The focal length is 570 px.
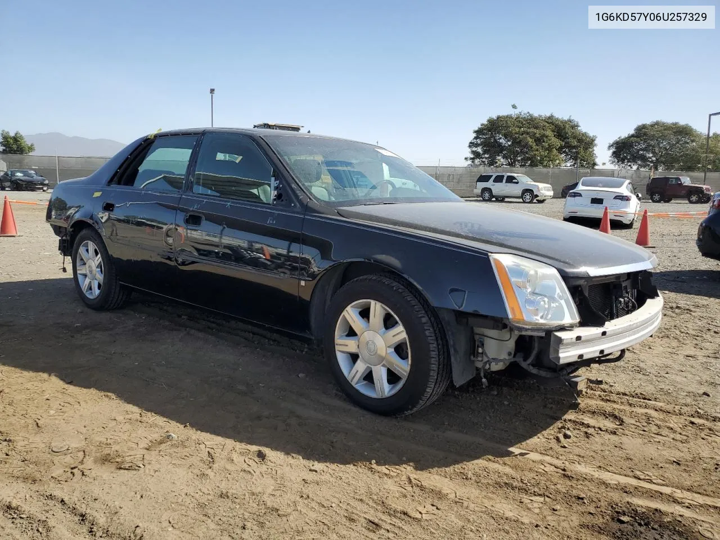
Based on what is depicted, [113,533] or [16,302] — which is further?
[16,302]

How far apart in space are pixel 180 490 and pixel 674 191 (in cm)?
3624

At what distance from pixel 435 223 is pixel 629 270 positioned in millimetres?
1122

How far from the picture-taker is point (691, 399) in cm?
358

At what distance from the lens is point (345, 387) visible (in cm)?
334

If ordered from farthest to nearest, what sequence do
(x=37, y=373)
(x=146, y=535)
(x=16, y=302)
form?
1. (x=16, y=302)
2. (x=37, y=373)
3. (x=146, y=535)

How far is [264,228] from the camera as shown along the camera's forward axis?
3691 mm

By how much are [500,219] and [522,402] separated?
1177mm

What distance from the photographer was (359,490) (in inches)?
99.3

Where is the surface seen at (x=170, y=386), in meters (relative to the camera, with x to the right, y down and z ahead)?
(-1.21, 0.74, 3.63)

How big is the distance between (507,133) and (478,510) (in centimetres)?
5042

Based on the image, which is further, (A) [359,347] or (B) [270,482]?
(A) [359,347]

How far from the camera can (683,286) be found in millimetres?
7008

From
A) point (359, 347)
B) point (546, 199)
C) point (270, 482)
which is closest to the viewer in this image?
point (270, 482)

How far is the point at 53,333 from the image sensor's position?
4.68m

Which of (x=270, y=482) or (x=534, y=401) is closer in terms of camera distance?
(x=270, y=482)

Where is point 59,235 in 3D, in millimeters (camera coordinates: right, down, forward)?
(-3050, -351, 5773)

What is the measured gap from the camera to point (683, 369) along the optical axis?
4094 millimetres

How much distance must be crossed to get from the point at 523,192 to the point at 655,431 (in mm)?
29872

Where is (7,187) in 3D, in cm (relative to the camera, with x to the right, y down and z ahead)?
(-1919, -448, 3094)

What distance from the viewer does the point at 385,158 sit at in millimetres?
4590

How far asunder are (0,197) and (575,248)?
27843 millimetres

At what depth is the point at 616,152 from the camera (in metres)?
67.9
